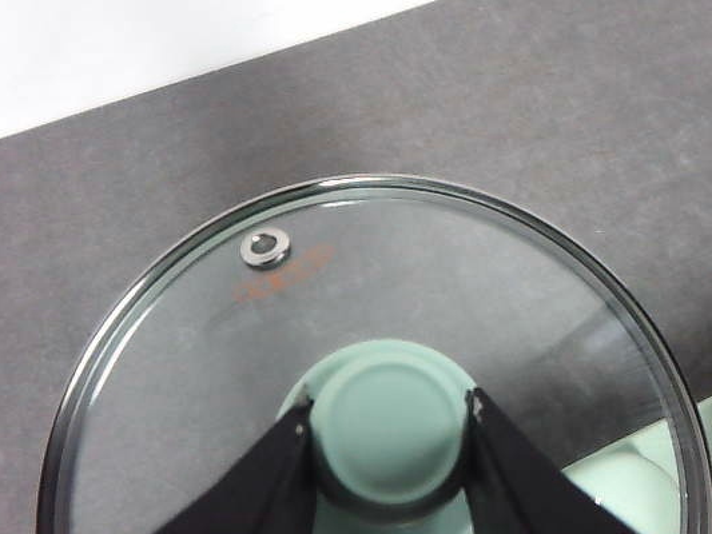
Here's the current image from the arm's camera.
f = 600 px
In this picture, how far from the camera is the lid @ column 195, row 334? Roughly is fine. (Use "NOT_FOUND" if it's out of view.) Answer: 7 inches.
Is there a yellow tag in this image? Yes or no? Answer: No.
